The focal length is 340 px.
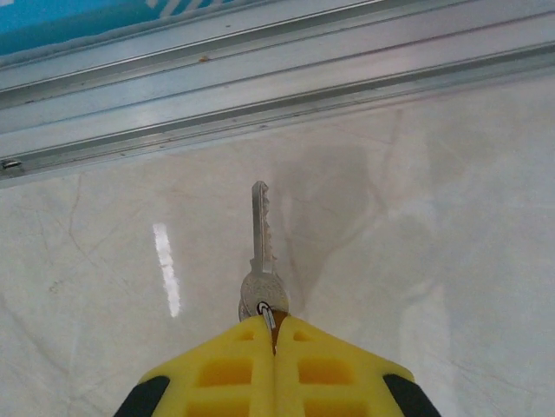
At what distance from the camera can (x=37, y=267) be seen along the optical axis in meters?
0.121

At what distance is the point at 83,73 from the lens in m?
0.157

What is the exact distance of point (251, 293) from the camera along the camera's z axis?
109 millimetres

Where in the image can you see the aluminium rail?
(260, 78)

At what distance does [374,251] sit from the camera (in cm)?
10.6

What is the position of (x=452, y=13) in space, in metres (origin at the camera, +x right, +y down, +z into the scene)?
(0.059, -0.065, 0.111)

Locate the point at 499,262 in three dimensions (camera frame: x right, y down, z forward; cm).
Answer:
(6.8, 1.6, 10.1)

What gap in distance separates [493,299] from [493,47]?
0.249 ft

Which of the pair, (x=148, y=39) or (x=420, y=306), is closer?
(x=420, y=306)

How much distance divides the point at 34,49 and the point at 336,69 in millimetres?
145

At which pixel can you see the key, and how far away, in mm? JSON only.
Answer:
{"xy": [260, 248], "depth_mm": 108}

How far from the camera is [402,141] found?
10.2 cm

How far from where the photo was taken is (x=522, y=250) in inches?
3.94

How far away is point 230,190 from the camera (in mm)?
110

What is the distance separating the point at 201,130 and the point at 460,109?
81 mm

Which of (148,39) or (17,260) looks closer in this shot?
(17,260)

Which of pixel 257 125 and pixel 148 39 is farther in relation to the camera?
pixel 148 39

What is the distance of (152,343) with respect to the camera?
0.387 ft

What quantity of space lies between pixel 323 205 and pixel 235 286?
39 millimetres
